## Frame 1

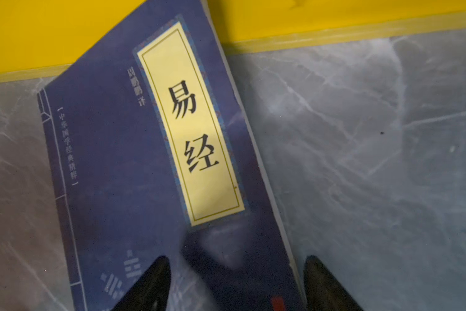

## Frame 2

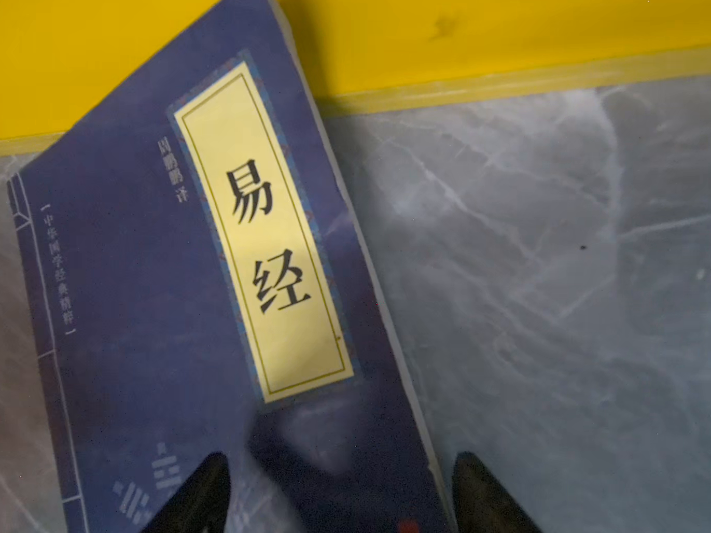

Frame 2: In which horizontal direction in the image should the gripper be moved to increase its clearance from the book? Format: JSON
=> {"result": "right"}
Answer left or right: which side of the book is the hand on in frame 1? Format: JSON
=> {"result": "right"}
